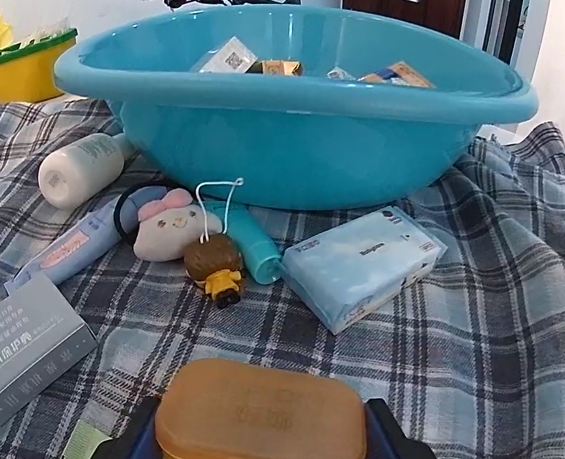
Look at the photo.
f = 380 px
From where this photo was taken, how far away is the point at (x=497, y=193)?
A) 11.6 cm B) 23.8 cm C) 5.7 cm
B
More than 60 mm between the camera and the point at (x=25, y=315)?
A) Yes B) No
A
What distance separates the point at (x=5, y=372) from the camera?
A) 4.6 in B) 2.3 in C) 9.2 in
A
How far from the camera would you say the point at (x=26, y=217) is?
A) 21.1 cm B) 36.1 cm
A
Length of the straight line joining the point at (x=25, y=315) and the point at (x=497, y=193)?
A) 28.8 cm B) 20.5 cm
A
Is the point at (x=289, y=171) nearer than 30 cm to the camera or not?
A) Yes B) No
A
